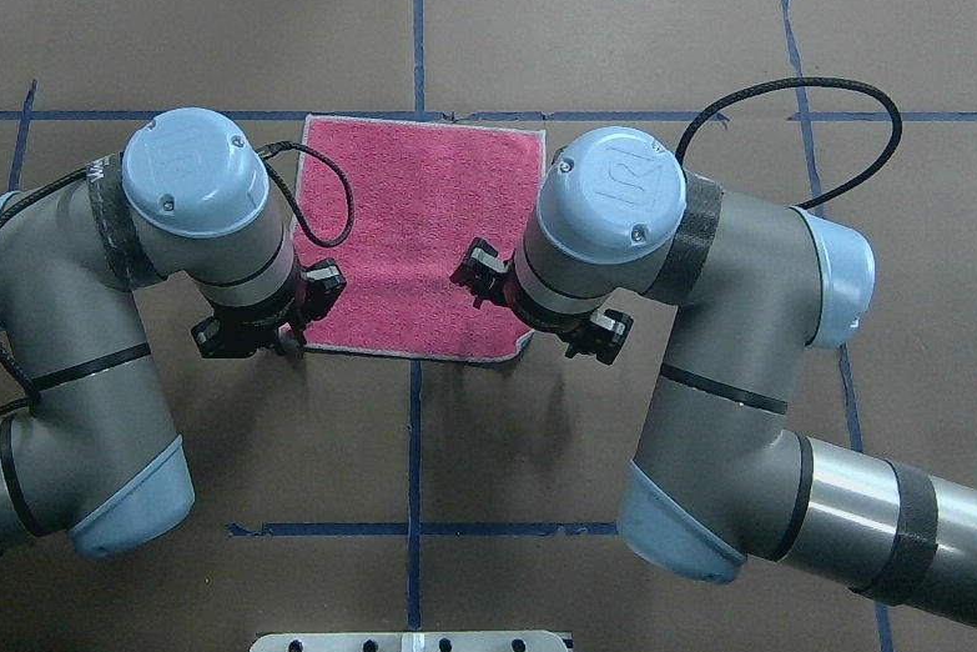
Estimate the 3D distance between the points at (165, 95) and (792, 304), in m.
0.654
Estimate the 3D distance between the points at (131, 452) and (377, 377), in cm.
31.6
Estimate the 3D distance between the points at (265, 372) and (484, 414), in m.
0.205
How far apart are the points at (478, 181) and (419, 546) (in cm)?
34.4
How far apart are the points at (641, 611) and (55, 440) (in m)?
0.499
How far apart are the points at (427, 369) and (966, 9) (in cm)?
70.3
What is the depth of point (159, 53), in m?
0.927
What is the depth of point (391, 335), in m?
0.815
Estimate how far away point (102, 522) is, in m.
0.500
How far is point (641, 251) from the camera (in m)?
0.489
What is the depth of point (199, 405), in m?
0.792
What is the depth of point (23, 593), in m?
0.735
